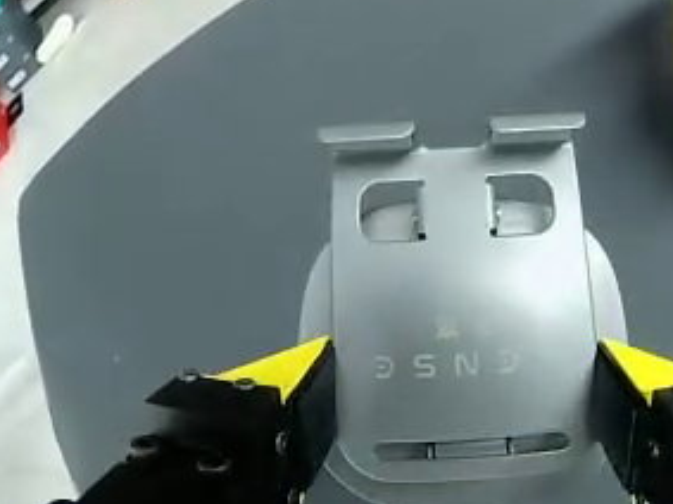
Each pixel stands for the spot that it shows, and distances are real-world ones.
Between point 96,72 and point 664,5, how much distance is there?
196.1cm

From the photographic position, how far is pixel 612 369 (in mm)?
87

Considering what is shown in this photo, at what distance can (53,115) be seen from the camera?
5.798 ft

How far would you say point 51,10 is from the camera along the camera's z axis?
210.3cm

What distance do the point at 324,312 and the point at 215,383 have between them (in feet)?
0.100

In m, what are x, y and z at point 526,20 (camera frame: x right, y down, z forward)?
(0.143, -0.180, 0.340)

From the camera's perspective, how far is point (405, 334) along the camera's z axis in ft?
0.323

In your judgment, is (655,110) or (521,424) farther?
(655,110)

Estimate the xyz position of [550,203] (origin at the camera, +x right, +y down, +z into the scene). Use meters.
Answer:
(0.045, -0.010, 0.100)

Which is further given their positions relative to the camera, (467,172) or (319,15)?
(319,15)

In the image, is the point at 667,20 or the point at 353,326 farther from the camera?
the point at 667,20

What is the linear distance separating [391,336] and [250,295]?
261 millimetres

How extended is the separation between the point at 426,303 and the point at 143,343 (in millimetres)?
327

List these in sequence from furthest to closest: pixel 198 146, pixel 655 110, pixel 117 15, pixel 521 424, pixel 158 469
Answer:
pixel 117 15 > pixel 198 146 > pixel 655 110 > pixel 521 424 > pixel 158 469

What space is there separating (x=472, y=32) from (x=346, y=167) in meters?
0.307

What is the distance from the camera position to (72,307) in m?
0.406

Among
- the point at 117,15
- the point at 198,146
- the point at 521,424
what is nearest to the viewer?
the point at 521,424

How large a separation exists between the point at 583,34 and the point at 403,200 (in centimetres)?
31.3

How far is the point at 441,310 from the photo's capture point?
9.7 centimetres

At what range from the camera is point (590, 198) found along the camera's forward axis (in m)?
0.287

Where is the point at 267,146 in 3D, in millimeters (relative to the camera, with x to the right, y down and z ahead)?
(-55, -79, 382)

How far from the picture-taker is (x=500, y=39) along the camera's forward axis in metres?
0.342

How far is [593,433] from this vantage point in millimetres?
95
